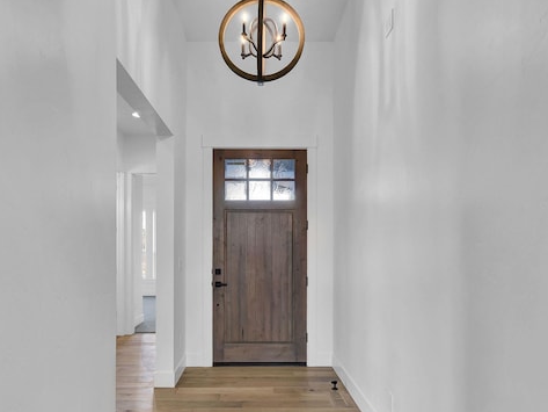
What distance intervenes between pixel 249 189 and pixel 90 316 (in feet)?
11.1

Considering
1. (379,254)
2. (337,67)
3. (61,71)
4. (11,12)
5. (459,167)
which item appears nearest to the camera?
(11,12)

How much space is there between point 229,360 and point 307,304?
99 centimetres

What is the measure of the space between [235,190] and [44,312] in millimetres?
3831

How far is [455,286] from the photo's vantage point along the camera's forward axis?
7.12 ft

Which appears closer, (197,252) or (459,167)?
(459,167)

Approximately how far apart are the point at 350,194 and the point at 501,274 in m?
2.72

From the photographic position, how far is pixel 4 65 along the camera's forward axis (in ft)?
4.38

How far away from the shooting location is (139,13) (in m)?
3.16

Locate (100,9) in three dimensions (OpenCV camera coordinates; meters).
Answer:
(-0.78, -0.88, 2.26)

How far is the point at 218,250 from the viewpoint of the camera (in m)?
5.34

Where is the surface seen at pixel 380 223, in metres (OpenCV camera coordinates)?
(0.70, 0.11, 3.43)

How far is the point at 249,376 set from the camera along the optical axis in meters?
4.88

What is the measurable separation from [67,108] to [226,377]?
3594 mm

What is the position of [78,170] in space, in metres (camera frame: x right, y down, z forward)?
(-0.76, -0.14, 1.95)

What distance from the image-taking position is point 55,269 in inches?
67.7

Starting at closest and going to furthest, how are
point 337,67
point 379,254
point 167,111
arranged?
1. point 379,254
2. point 167,111
3. point 337,67

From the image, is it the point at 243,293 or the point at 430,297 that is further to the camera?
the point at 243,293

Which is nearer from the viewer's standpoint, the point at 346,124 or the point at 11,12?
the point at 11,12

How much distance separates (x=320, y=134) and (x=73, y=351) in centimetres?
395

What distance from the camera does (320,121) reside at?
5.43 meters

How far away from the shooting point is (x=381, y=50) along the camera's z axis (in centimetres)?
343

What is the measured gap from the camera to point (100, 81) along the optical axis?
2.24 m
